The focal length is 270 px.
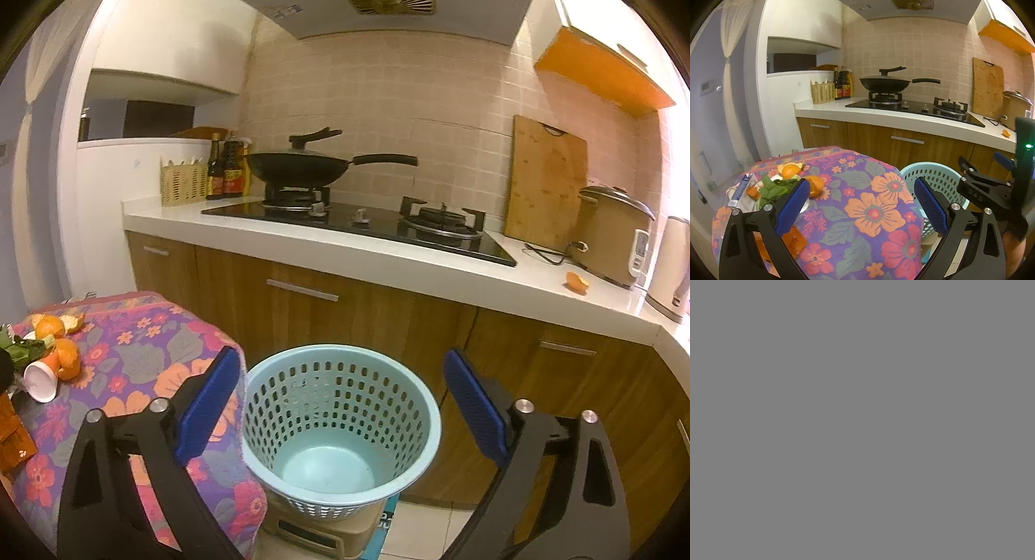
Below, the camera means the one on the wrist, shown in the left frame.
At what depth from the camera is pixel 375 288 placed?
42.5cm

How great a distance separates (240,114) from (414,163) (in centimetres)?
89.8

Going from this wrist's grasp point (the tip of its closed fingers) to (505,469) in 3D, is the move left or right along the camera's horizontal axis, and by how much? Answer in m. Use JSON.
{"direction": "right", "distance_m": 0.040}

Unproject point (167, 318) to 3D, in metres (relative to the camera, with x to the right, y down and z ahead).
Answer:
(-0.271, 0.060, 0.341)

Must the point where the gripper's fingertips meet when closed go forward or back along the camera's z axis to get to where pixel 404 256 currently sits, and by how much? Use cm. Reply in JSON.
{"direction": "forward", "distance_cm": 25.4}

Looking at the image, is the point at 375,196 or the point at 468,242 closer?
the point at 468,242

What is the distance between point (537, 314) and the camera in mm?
325

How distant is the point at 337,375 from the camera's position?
43.6 centimetres

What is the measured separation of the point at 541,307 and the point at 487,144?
0.682 meters

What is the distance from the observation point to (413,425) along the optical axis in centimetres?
33.9

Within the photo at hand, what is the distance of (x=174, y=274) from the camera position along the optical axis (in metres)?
0.608

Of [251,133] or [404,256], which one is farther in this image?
[251,133]

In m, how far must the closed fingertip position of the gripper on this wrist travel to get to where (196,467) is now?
0.173

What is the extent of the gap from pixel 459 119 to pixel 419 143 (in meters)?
0.183

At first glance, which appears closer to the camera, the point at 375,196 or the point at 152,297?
the point at 152,297

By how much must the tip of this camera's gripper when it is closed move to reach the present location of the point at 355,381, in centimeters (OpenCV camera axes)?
(1.9, 13.9, 30.5)

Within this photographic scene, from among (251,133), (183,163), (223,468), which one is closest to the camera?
(223,468)

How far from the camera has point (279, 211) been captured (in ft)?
2.114

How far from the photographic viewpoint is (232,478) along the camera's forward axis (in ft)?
0.547

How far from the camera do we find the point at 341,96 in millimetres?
842

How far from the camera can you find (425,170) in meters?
0.844

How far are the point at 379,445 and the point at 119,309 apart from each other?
1.750 ft

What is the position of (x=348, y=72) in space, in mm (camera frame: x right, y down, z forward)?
(21, -802, 796)

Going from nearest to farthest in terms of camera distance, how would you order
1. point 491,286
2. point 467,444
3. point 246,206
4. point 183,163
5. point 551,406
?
point 491,286 → point 551,406 → point 467,444 → point 246,206 → point 183,163

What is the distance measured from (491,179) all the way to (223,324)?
0.940 metres

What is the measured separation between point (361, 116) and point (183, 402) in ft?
3.344

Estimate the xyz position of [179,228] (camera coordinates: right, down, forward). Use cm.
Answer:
(-38.4, -11.9, 53.2)
